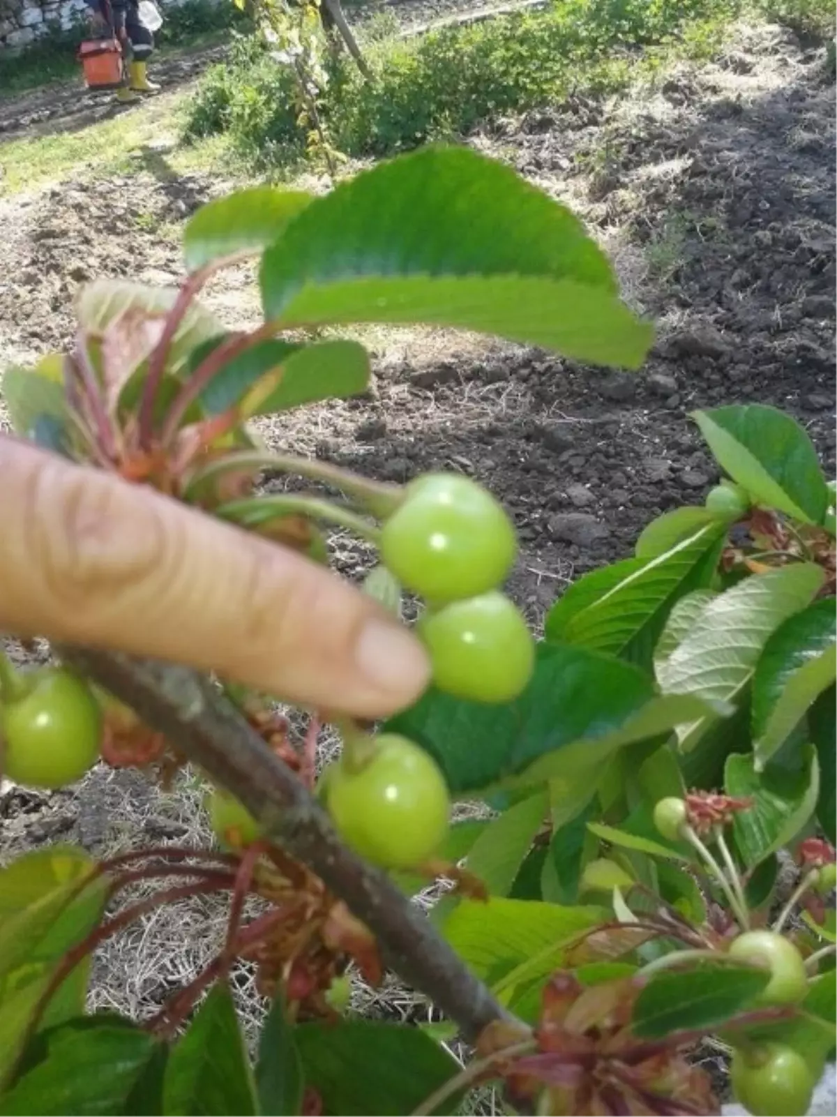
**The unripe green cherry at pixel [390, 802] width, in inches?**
0.5

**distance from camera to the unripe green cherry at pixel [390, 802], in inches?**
7.9

